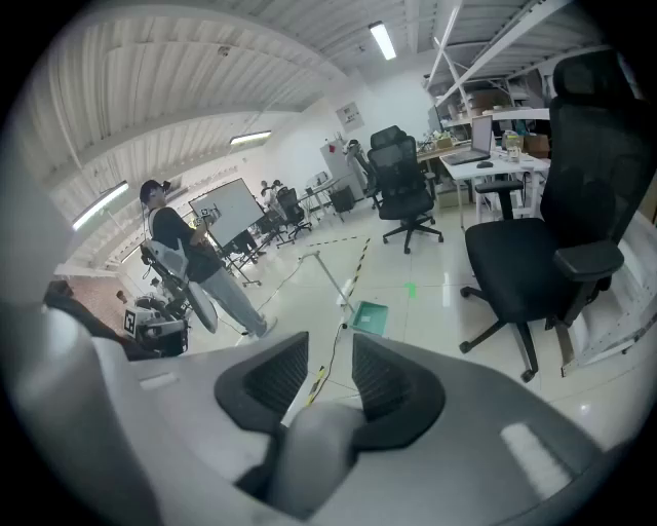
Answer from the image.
Compute the depth of the spot at pixel (323,339) in camera coordinates. In meters, please. Just the number.
1.14
distance camera the spot at pixel (417,196)
In meters, please. Just the number.
1.32
Tell me if the spot at pixel (214,225) is farther away than the spot at pixel (275,321). Return a boolean.
true
Compare the depth of the spot at pixel (323,289) and the spot at pixel (363,302); which is closer to the camera?
spot at pixel (363,302)
Please tell me the depth of the spot at pixel (224,345) as seen from the camera. In meters, please. Just the number.
1.60
Estimate how far the spot at pixel (323,289) lies from the spot at pixel (214,225) in the physical scene. In meters, please. Just the number.
2.06
how far between the spot at pixel (417,196) and the spot at pixel (323,339)
In meters, please. Just the number.
1.53
What's the 3D distance the spot at pixel (224,345) to the spot at pixel (275,321), in meters? Just the number.
0.88
